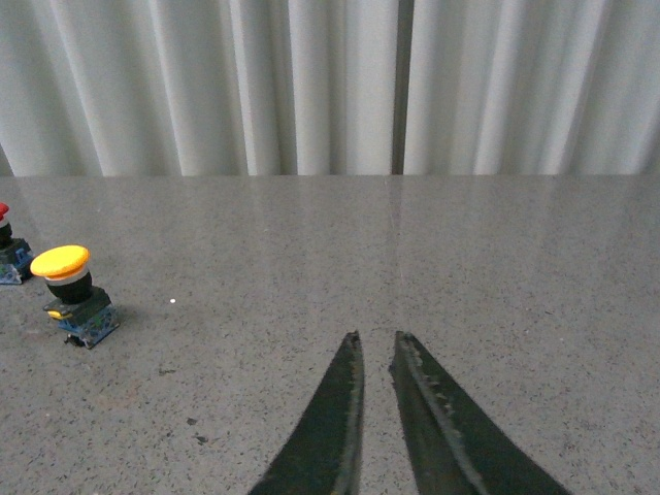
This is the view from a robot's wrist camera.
Q: Which would the camera see as farther away: point (228, 390) or point (512, 35)?
A: Point (512, 35).
Q: Which would the camera see as farther away: point (573, 112) or point (294, 335)?
A: Point (573, 112).
Q: Which would the camera see as farther away: point (272, 145) or point (54, 439)?
A: Point (272, 145).
Q: How far does point (228, 36) lie from the point of view of this shot (inches)? Round it.
A: 25 inches.
Q: Let me check the distance from point (228, 390) to point (228, 36). [inches] Round it.
A: 22 inches.
Q: need distance point (512, 35) to point (54, 439)
[inches] Round it.
A: 27 inches.
